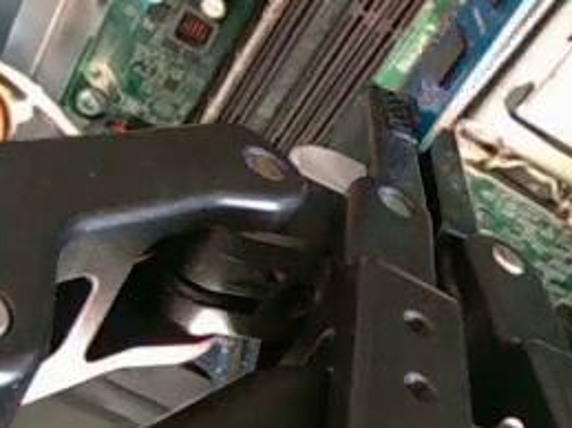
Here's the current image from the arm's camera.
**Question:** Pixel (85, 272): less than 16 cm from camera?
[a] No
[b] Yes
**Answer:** [b]

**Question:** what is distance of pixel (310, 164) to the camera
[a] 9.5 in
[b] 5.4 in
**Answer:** [b]

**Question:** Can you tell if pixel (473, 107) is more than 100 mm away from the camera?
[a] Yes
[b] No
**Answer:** [a]

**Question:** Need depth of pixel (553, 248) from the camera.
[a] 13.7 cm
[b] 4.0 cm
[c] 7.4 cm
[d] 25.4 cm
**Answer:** [d]

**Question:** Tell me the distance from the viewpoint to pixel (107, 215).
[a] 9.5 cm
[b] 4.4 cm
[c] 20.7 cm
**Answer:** [a]

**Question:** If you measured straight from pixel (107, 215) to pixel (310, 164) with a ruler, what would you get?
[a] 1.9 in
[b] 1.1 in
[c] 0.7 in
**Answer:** [a]

